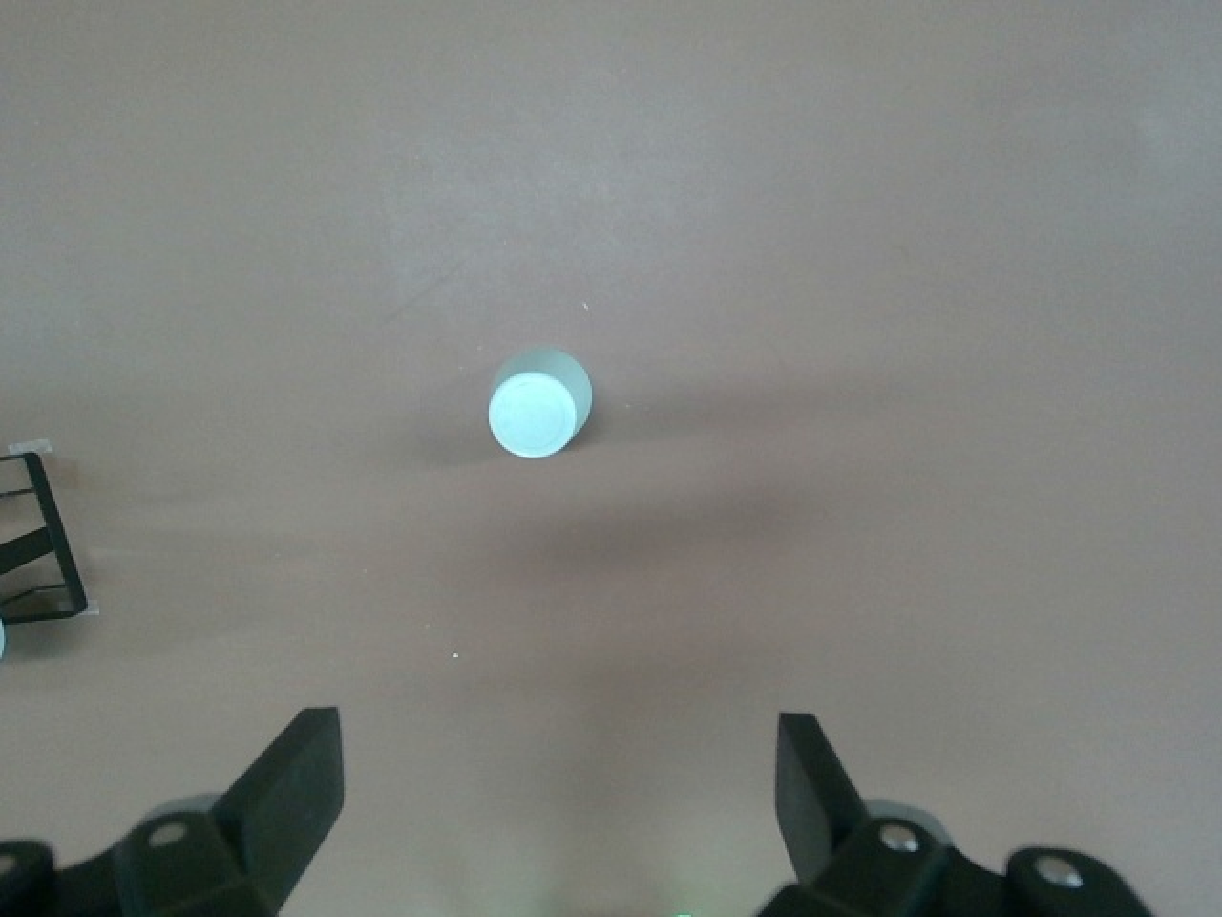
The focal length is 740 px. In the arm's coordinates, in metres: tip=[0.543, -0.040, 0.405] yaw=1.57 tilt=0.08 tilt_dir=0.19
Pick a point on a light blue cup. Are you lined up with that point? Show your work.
Light blue cup: pixel (541, 402)
Going straight down, the gripper lands at: (587, 434)
Error right in the picture: about -0.027 m
Error up in the picture: about 0.035 m
Picture right, in the arm's axes = (cos(yaw), sin(yaw)) = (cos(1.57), sin(1.57)) = (0.001, 1.000)
Picture up, in the arm's axes = (-sin(yaw), cos(yaw)) = (-1.000, 0.001)
Move = error right * picture right + error up * picture up = -0.027 * (0.001, 1.000) + 0.035 * (-1.000, 0.001) = (-0.035, -0.027) m
Target = tip + move = (0.543, -0.040) + (-0.035, -0.027) = (0.508, -0.067) m
Length of the move = sqrt((-0.035)^2 + (-0.027)^2) = 0.044 m
Lined up (within 0.02 m)? 0.044 >= 0.02, so no
